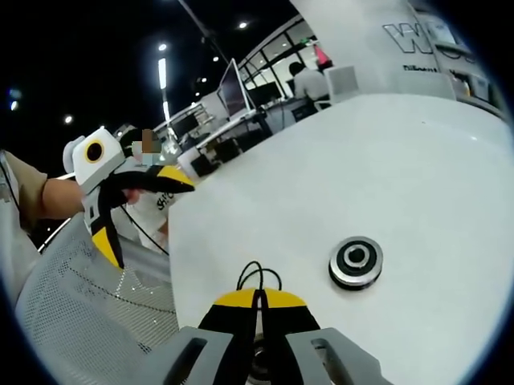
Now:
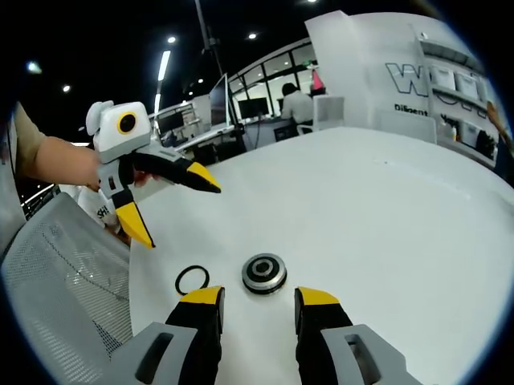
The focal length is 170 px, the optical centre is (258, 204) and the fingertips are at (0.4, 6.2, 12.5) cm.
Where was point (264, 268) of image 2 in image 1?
[359, 257]
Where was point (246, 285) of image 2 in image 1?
[335, 279]
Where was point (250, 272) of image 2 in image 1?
[342, 262]
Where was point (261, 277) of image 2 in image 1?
[355, 268]
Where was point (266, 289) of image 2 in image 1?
[360, 285]
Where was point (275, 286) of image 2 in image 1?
[371, 280]
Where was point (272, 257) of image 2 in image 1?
[367, 242]
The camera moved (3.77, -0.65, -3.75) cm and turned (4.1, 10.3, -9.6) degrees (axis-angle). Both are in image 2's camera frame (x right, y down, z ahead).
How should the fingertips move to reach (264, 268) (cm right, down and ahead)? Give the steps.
Match in image 1: (359, 257)
Lens distortion: too large to triangulate
Depth by eye ~ 15.2 cm
Right of the camera ~ 0.5 cm
Down from the camera ~ 6.0 cm
Offset = (right, down, depth) - fingertips = (0.5, 6.0, 15.2) - (0.4, 6.2, 12.5) = (0.1, -0.2, 2.7) cm
Between the fingers? no
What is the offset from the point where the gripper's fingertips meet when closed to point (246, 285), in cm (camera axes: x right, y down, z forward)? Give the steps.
Match in image 1: (335, 279)
Lens distortion: too large to triangulate
Depth by eye ~ 14.6 cm
Right of the camera ~ -1.1 cm
Down from the camera ~ 7.6 cm
Offset = (right, down, depth) - fingertips = (-1.1, 7.6, 14.6) - (0.4, 6.2, 12.5) = (-1.5, 1.4, 2.1) cm
Between the fingers? no
